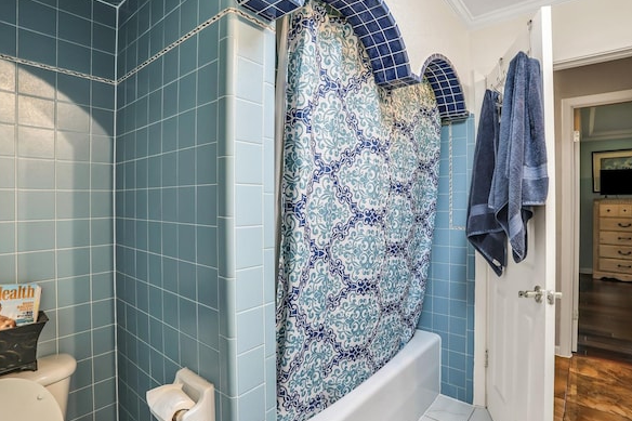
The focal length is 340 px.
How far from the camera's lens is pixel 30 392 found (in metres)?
1.10

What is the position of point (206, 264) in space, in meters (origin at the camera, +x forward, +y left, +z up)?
(0.99, 0.32, -0.16)

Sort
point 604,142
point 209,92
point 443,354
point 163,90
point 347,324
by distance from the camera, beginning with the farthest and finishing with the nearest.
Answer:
point 604,142 → point 443,354 → point 347,324 → point 163,90 → point 209,92

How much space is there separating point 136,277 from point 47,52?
2.93 ft

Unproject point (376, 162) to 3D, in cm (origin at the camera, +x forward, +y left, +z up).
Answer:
(147, -27, 21)

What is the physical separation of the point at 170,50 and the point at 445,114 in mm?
1554

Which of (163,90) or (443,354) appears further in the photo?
(443,354)

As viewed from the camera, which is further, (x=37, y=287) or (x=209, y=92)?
(x=37, y=287)

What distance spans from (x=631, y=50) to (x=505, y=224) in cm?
117

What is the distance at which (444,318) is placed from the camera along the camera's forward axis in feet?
6.95

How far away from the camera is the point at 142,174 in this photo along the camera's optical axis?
4.18ft

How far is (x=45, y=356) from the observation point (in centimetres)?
128

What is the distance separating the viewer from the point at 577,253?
2.76m

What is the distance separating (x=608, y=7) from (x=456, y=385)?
2269 mm

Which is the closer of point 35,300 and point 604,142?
point 35,300

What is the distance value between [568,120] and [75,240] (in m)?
3.39

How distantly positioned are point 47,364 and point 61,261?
1.19 feet

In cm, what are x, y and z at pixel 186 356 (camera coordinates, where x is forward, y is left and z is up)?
(109, 41, -46)

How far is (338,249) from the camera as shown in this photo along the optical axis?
1314 millimetres

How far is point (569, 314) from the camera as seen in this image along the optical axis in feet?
8.85

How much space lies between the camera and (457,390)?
2072 mm

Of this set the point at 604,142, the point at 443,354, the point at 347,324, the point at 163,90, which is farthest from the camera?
the point at 604,142

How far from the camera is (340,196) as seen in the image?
131cm
